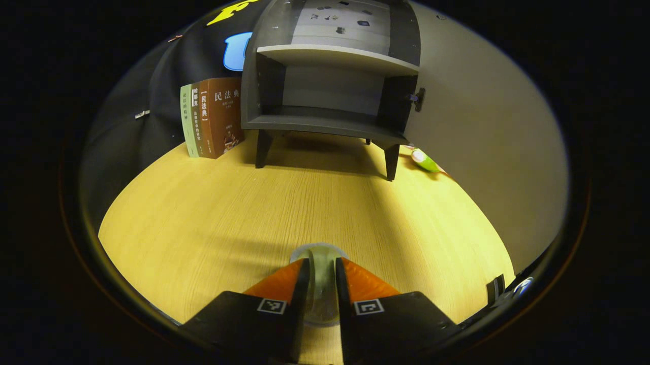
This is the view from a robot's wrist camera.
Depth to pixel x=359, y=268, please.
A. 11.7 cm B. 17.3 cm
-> A
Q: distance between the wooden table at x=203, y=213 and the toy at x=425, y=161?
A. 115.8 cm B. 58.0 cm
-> B
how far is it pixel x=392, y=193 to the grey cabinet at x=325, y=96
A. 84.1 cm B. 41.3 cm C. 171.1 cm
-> B
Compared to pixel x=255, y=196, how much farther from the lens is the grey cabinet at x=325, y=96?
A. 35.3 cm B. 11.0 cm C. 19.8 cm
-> C
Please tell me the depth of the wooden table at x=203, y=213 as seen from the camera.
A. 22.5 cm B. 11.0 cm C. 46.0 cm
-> A
